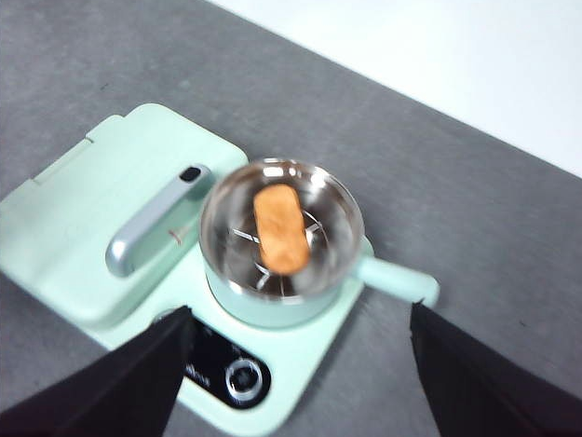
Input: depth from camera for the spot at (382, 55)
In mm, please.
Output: 686 mm
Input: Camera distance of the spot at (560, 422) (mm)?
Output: 66 mm
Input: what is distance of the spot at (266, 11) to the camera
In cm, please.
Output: 75 cm
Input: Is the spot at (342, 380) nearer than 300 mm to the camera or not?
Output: no
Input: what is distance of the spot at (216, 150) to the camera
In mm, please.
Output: 493 mm
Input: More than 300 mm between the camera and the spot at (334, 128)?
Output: yes
